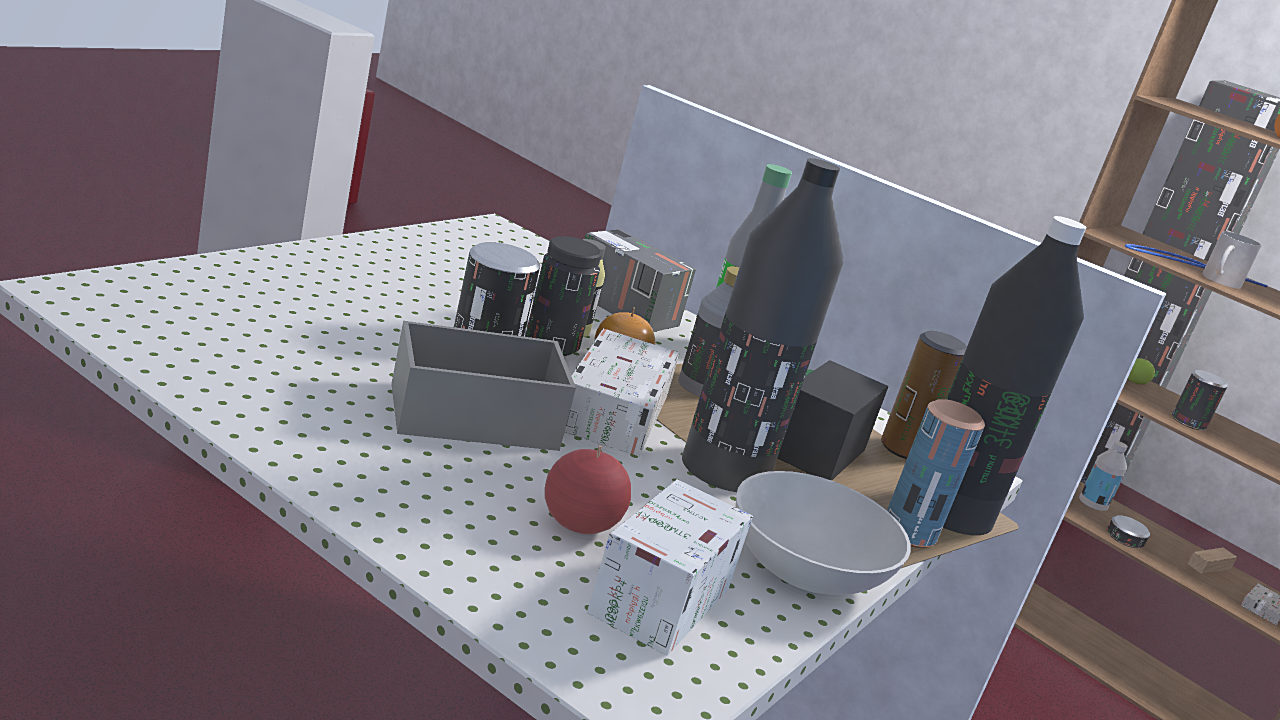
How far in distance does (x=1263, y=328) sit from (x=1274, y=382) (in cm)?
15.8

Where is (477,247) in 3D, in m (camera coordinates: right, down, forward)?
(-0.167, -0.115, 1.238)

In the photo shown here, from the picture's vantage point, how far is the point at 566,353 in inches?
51.66

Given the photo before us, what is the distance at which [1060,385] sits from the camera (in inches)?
62.59

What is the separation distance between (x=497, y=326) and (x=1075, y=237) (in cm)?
56.3

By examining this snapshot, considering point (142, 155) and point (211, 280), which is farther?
point (142, 155)

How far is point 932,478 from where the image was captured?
1.092 metres

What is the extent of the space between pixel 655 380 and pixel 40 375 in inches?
82.52

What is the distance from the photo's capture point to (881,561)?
103.9cm

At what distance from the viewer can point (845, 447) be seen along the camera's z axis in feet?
3.927

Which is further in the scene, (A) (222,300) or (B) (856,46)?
(B) (856,46)

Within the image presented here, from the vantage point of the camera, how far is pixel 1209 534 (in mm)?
3607

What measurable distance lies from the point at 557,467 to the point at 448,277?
1.702 feet

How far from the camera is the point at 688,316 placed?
1.528 metres

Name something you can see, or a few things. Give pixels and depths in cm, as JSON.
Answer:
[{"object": "box", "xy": [620, 391], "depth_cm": 114.6}]

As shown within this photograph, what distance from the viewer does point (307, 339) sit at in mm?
1200

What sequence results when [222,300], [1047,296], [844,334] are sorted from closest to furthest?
[1047,296]
[222,300]
[844,334]

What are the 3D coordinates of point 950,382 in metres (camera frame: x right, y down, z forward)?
(0.325, 0.024, 1.262)
